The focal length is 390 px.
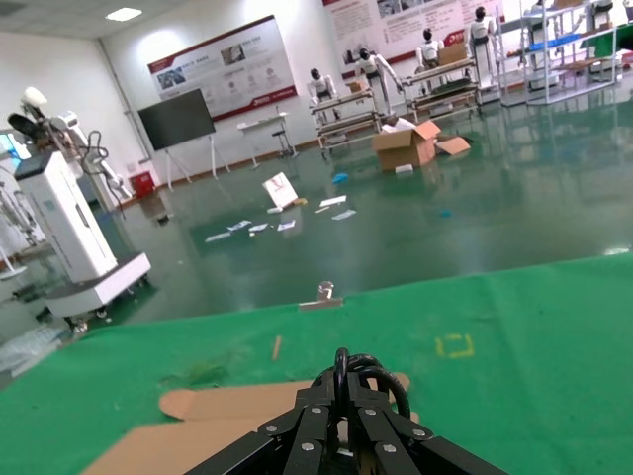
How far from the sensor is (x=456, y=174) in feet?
12.491

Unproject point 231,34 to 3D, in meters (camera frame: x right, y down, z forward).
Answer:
(-1.549, -3.683, 6.881)

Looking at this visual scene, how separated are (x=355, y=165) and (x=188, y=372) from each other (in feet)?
16.100

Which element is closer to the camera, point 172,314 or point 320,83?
point 172,314

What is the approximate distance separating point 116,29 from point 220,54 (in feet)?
6.493

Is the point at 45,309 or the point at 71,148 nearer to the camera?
the point at 71,148

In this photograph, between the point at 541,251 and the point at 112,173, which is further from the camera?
the point at 112,173

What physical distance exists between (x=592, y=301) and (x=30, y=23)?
835.6 cm

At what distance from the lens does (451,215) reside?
293.4 cm

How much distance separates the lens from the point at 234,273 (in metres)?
2.981

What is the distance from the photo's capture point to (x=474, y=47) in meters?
6.089

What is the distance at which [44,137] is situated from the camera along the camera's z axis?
9.026 ft

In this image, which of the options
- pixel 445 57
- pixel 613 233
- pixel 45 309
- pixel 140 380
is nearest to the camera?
pixel 140 380

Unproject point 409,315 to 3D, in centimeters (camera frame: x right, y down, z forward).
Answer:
(12.4, 10.2, 52.8)

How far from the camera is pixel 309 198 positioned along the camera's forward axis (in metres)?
4.460

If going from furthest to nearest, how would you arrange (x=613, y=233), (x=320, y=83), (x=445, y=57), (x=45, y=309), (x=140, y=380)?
1. (x=320, y=83)
2. (x=445, y=57)
3. (x=45, y=309)
4. (x=613, y=233)
5. (x=140, y=380)

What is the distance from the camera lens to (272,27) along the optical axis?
6.769 m

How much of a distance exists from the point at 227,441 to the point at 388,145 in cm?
398.7

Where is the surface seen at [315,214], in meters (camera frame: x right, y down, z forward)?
(-0.035, -0.256, 3.854)

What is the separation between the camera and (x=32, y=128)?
8.926 feet

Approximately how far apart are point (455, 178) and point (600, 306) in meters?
3.468

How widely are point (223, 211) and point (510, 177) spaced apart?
339.5 centimetres

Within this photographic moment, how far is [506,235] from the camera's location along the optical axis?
2.426 meters
